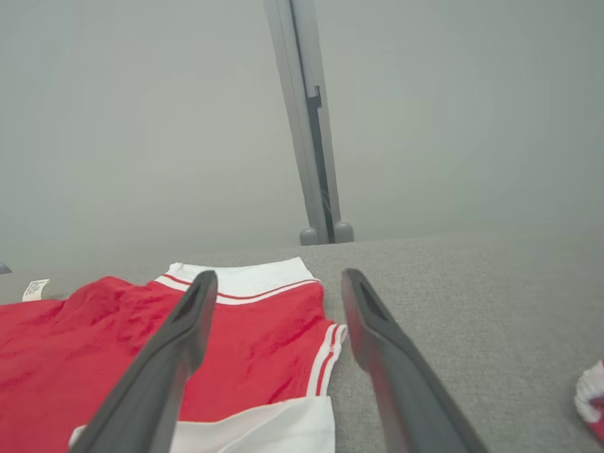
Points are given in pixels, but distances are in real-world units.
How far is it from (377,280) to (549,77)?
463 millimetres

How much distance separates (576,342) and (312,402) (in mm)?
165

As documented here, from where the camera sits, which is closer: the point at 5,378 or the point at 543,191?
the point at 5,378

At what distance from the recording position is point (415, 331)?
218 millimetres

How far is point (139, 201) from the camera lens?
0.679m

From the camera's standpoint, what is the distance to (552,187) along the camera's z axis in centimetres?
56.8

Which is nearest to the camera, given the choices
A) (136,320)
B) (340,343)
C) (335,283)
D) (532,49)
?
(340,343)

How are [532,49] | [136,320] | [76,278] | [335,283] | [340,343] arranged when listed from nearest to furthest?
[340,343] → [136,320] → [335,283] → [76,278] → [532,49]

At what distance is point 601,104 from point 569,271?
41.9 centimetres

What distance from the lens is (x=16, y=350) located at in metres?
0.250

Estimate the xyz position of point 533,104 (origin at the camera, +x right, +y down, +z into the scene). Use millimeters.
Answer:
(360, -189, 517)

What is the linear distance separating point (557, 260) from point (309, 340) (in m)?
0.217

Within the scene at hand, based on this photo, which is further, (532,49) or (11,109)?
(11,109)

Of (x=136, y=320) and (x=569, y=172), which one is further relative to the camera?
(x=569, y=172)

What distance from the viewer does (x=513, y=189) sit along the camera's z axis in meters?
0.579

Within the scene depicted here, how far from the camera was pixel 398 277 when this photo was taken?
0.910 feet

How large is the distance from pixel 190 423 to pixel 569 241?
1.107ft

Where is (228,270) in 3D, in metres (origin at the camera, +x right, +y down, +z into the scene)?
(-0.074, 0.043, 0.299)

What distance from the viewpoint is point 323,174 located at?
2.022ft

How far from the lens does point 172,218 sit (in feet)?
2.262

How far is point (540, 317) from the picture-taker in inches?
8.39

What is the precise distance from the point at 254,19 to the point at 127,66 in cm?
25.2

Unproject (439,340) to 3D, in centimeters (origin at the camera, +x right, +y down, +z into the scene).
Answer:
(9.1, 7.6, 20.8)
